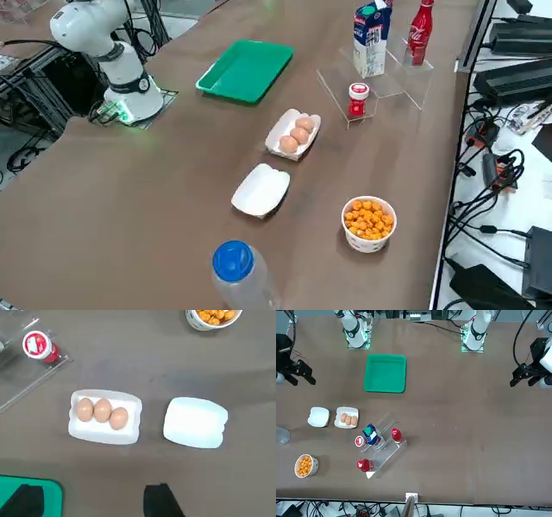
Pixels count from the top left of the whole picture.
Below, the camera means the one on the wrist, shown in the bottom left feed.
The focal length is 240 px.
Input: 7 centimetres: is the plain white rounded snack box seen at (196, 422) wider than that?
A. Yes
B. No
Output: A
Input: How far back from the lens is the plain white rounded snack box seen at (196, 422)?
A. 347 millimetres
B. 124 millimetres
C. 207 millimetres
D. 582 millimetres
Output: D
